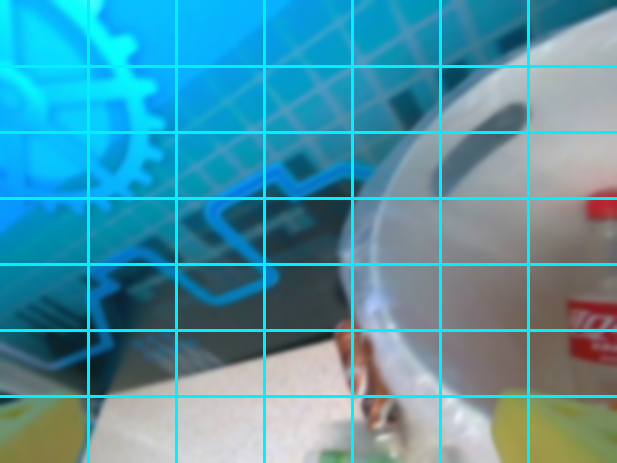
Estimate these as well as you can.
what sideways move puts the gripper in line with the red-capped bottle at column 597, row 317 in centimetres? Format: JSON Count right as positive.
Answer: {"right_cm": 23.1}
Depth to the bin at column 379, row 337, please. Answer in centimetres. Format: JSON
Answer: {"result_cm": 21.4}
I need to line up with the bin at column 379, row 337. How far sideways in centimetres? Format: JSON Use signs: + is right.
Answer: {"right_cm": 5.0}
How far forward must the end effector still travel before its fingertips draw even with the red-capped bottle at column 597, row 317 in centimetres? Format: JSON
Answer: {"result_cm": 18.3}
